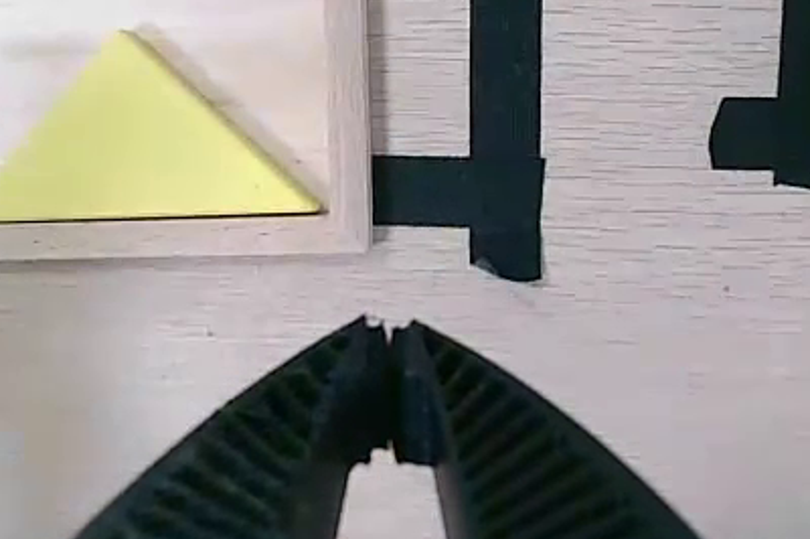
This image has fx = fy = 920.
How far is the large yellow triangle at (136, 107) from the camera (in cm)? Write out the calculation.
Physical span ≈ 4.8 cm
Endpoints: (134, 32), (139, 219)
Span in the image = sqrt((139 - 134)^2 + (219 - 32)^2) = 187 px
Distance from the camera = focal length * physical span / span in the image = 920 * 4.8 / 187 = 23.6 cm
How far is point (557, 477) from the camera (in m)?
0.10
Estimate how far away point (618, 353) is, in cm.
24.8
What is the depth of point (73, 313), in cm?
25.5
